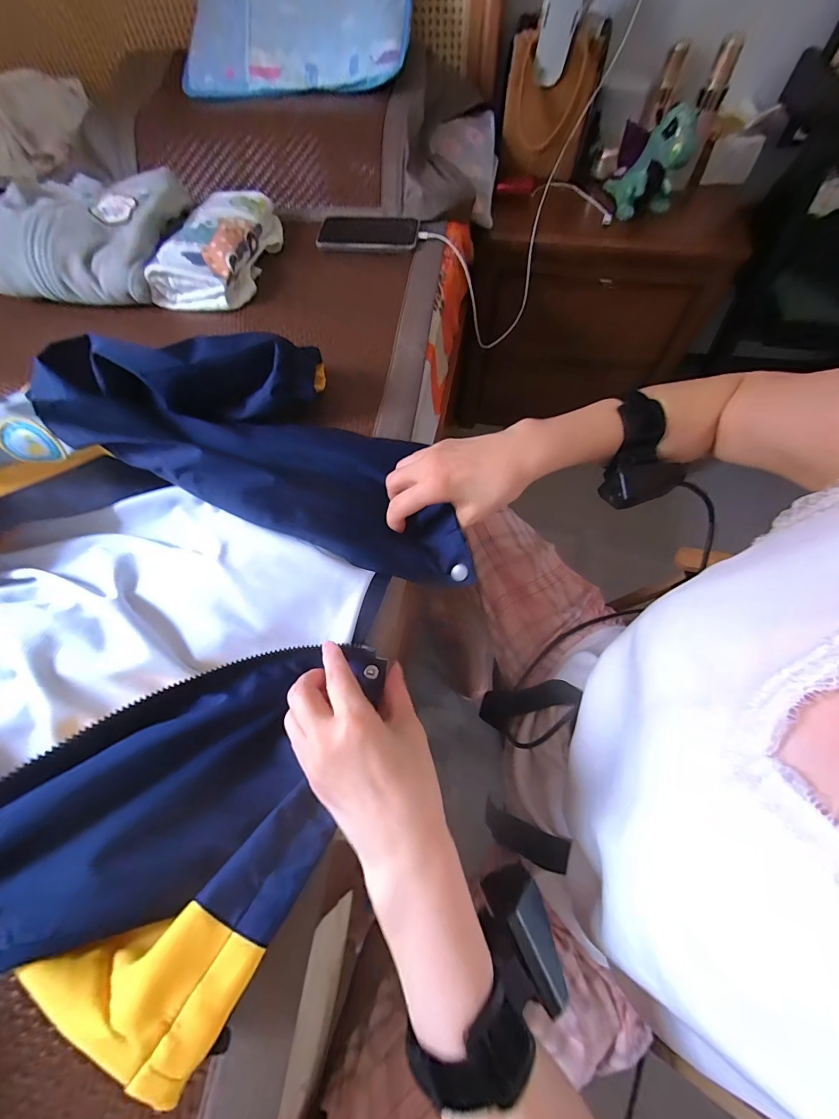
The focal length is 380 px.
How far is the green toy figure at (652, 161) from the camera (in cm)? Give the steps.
Opposite edges: (698, 122), (614, 216)
Physical size parallel to the image plane ≈ 22.5 cm
Size in the image = √((698 − 614)² + (216 − 122)²) = 126 px
Depth = focal length × physical size / size in the image = 380 × 22.5 / 126 = 67.9 cm
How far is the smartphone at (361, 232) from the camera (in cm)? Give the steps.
Opposite edges: (318, 234), (418, 234)
Physical size parallel to the image plane ≈ 16.2 cm
Size in the image = 418 − 318 = 100 px
Depth = focal length × physical size / size in the image = 380 × 16.2 / 100 = 61.6 cm
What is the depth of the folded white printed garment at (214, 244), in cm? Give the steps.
Opposite edges: (267, 196), (164, 309)
Physical size parallel to the image plane ≈ 23.1 cm
Size in the image = √((267 − 164)² + (309 − 196)²) = 153 px
Depth = focal length × physical size / size in the image = 380 × 23.1 / 153 = 57.4 cm
